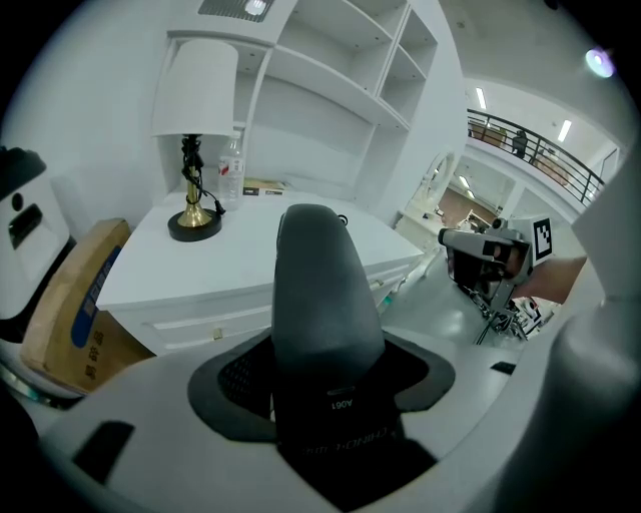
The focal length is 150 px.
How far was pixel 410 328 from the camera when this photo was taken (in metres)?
1.243

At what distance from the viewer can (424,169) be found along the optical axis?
1.135 meters

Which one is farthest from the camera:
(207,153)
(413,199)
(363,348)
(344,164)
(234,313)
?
(413,199)

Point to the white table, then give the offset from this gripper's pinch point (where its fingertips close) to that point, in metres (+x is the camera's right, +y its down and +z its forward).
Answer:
(249,262), offset (-0.144, -0.042, 0.163)

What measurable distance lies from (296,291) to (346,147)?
90.1 centimetres

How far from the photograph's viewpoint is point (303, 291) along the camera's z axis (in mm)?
85

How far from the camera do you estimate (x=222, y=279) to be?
8.72 inches

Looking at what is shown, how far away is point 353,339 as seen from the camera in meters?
0.071

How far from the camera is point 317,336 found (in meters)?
0.069

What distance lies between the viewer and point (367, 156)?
2.596ft

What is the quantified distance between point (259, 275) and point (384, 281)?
46.1cm

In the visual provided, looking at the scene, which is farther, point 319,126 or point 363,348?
point 319,126

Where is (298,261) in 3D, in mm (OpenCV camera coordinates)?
(-14, 3, 97)

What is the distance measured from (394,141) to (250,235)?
83.3cm

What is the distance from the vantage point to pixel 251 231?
1.166 feet

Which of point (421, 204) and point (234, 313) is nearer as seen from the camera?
point (234, 313)

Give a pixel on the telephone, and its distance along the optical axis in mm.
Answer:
[315,281], 89 mm

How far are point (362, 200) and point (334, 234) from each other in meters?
0.872

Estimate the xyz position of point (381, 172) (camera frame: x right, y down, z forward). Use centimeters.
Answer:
(33.0, -45.9, 74.2)
